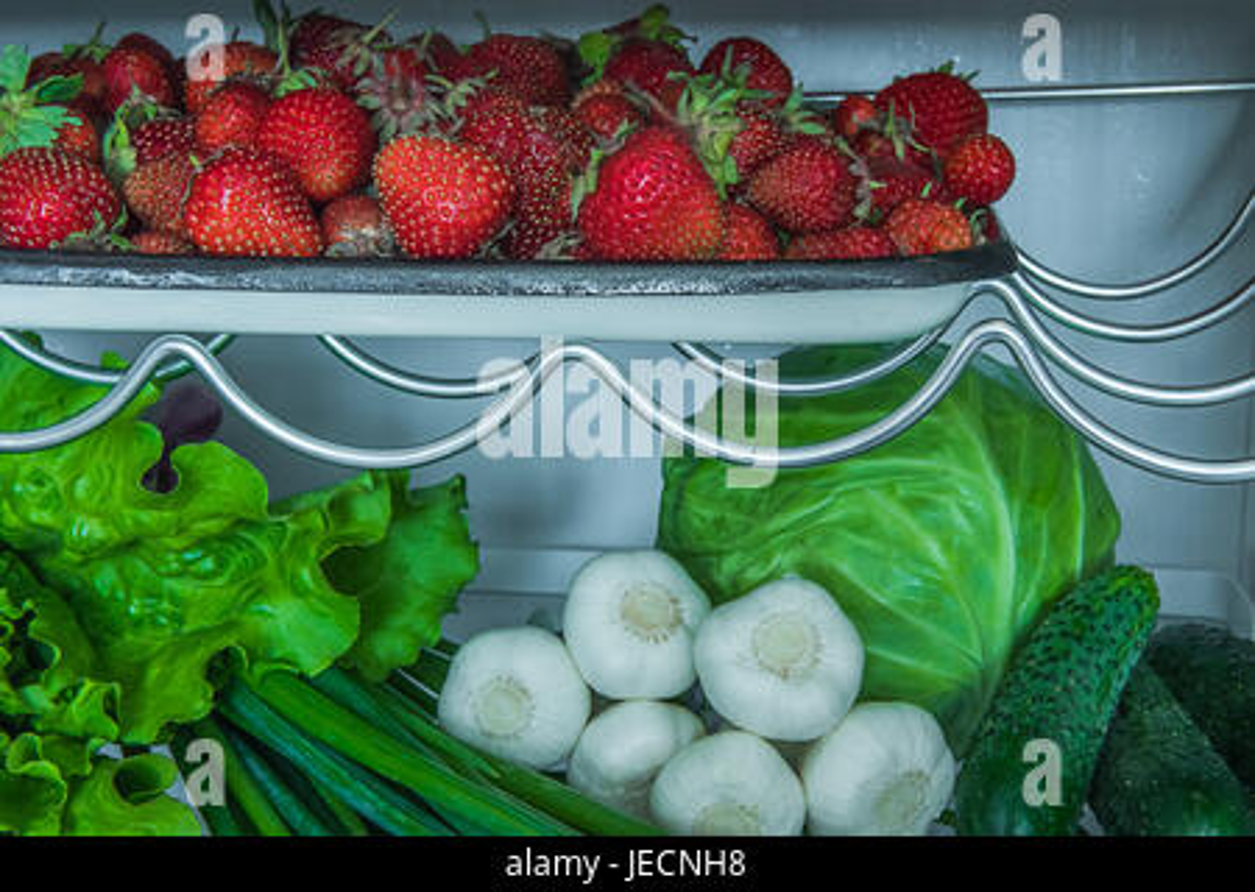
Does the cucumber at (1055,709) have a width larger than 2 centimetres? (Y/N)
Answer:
Y
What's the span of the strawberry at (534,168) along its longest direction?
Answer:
approximately 3.9 centimetres
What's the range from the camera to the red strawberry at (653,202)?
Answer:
approximately 55.2 centimetres
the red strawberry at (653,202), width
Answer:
approximately 3.8 centimetres
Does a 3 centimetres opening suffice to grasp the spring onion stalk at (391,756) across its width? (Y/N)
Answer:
Y
